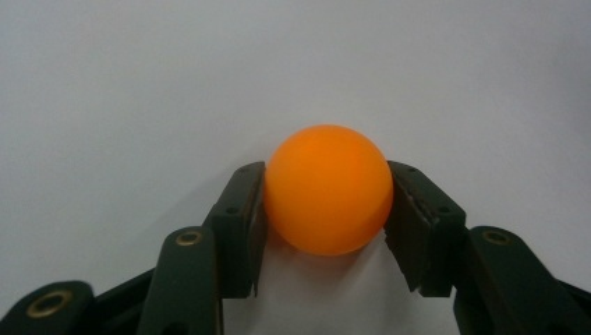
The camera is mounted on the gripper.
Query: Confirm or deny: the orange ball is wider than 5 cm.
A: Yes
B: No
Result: B
